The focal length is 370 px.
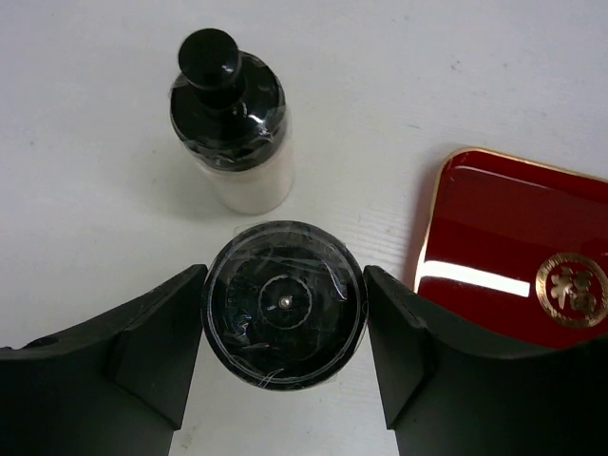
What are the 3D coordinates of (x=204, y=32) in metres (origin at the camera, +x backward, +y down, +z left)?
(-0.146, -0.080, 0.037)

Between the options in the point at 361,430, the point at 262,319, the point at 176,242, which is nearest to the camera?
the point at 262,319

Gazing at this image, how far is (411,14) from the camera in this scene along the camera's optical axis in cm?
31.6

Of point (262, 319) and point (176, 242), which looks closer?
point (262, 319)

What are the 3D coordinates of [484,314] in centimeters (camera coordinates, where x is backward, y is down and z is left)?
(-26.6, 5.9, -13.6)

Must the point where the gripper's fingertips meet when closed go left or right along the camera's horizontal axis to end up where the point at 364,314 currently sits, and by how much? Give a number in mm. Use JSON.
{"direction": "right", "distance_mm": 29}

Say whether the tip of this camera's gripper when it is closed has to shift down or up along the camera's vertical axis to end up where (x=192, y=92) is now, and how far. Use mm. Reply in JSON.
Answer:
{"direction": "up", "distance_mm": 82}

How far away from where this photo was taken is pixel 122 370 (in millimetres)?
77

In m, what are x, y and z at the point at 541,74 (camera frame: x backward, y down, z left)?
(-0.306, -0.133, -0.204)

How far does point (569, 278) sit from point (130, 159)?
0.345 meters

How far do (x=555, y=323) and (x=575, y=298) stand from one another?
24mm

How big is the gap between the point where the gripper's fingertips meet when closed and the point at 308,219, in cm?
13.4

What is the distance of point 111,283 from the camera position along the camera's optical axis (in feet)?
0.889

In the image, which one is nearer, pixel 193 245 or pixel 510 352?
pixel 510 352

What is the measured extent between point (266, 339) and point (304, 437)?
0.529 feet

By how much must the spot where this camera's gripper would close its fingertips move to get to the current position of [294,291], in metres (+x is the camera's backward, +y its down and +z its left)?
(0.018, 0.004, -0.004)

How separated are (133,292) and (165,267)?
0.029 m

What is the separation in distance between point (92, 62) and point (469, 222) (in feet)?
1.086

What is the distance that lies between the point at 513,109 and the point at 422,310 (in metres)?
0.277

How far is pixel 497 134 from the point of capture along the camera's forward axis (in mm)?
295

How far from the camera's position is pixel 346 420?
0.832ft

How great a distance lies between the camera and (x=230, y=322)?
0.130m

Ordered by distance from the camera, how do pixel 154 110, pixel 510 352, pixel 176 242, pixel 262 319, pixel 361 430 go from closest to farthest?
pixel 510 352 → pixel 262 319 → pixel 361 430 → pixel 176 242 → pixel 154 110

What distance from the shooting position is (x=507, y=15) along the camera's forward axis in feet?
1.038

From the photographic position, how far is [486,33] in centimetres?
31.3

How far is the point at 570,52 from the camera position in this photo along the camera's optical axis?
0.310 m

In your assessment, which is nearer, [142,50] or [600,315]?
[600,315]
